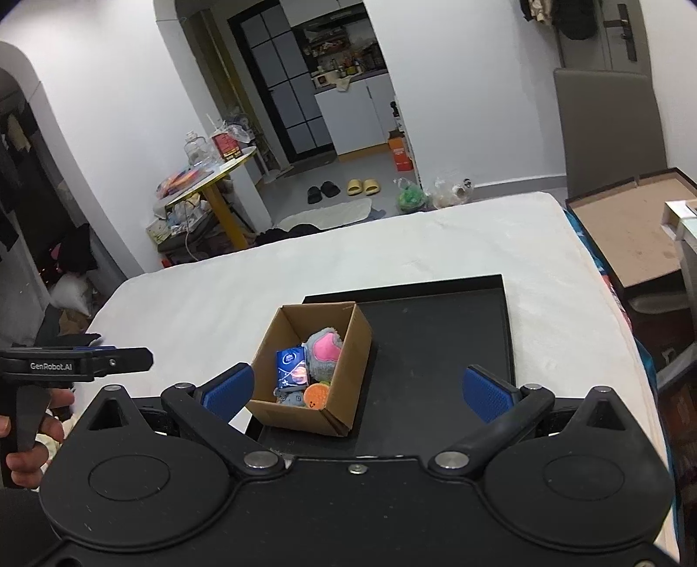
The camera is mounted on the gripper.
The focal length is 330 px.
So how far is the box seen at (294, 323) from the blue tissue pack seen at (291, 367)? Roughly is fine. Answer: 91 millimeters.
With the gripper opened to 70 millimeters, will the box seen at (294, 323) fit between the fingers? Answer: No.
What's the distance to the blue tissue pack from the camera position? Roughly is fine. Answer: 470 millimeters.
